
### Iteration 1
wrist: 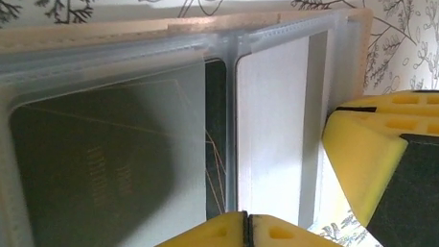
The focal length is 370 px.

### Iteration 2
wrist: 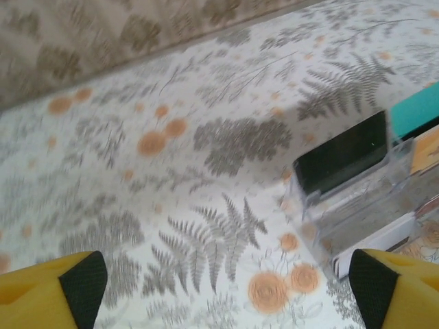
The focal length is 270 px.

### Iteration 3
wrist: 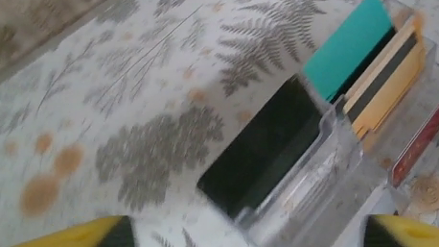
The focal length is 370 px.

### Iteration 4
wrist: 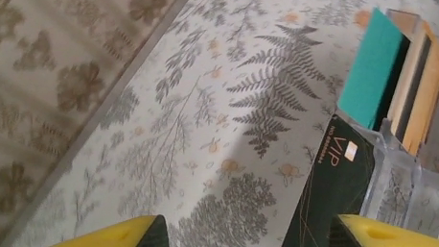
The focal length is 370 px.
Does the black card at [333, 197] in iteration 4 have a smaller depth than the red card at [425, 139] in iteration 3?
Yes.

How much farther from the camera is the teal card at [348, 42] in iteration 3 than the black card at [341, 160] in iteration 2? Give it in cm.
4.1 cm.

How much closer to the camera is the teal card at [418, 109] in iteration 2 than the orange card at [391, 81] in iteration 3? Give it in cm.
4.0 cm.

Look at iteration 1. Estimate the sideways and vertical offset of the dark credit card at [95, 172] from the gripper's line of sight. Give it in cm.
Left 3.7 cm and up 1.6 cm.

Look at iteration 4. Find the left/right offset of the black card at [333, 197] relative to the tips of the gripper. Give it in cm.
Right 5.4 cm.

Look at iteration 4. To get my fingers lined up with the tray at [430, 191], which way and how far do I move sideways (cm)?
Right 15.2 cm.

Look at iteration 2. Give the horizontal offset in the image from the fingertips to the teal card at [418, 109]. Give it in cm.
Right 17.0 cm.

